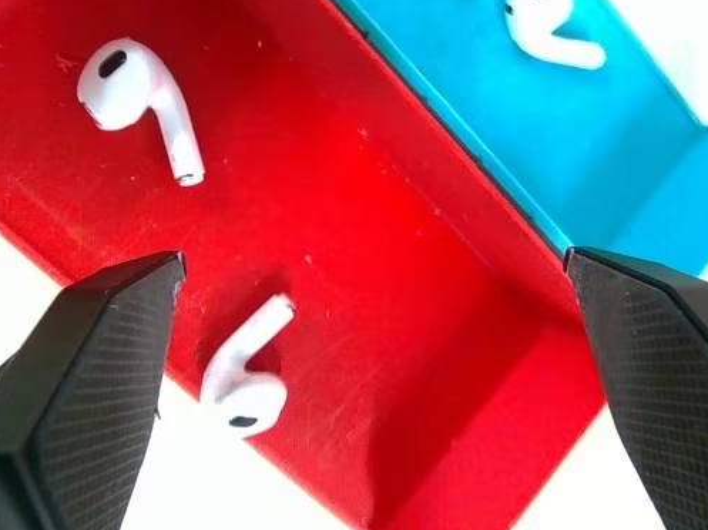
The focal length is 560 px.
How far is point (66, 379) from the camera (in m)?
0.061
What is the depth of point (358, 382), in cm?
19.9
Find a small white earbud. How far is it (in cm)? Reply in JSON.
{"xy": [124, 80], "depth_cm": 15.0}
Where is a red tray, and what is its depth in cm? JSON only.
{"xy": [432, 358], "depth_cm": 20.8}
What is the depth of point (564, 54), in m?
0.217
